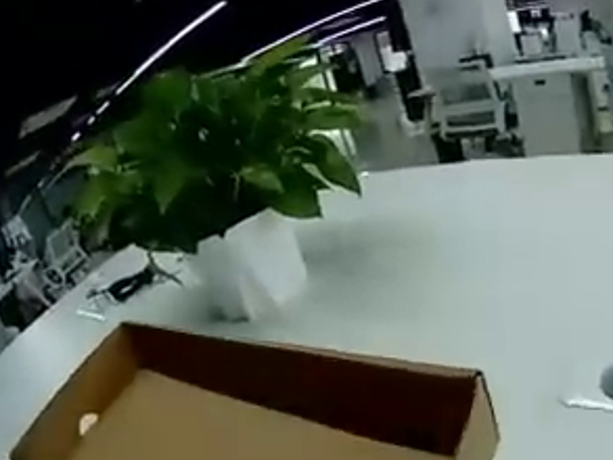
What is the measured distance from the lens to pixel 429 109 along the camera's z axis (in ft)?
10.62

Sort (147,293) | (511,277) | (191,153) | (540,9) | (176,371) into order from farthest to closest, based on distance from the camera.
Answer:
(540,9)
(147,293)
(191,153)
(511,277)
(176,371)

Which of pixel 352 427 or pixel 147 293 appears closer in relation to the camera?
pixel 352 427

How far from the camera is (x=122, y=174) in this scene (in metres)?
0.51

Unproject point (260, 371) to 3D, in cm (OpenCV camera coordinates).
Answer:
(-2.6, 7.2, 22.3)

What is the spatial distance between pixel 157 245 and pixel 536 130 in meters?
2.84

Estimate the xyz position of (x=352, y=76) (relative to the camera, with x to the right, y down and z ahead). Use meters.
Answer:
(0.504, -2.078, 5.705)

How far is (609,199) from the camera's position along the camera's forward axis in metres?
0.50

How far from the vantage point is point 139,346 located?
13.06 inches

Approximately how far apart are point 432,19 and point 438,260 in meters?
5.18

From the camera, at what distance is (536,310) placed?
0.36 meters

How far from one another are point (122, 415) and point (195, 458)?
0.369 feet

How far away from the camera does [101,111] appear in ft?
20.07

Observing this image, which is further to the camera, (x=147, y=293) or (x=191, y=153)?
(x=147, y=293)

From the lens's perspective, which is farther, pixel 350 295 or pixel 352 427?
pixel 350 295

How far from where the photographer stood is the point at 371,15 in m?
5.38

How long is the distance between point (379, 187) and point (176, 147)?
53.5 cm

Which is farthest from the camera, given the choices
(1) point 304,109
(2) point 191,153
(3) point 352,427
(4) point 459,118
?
(4) point 459,118

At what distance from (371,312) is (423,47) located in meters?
5.26

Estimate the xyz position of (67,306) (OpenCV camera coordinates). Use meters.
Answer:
(-0.777, 0.189, 1.249)

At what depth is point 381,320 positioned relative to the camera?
1.463 ft

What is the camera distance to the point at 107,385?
1.046 ft

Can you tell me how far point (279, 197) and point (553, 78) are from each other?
2.73 meters
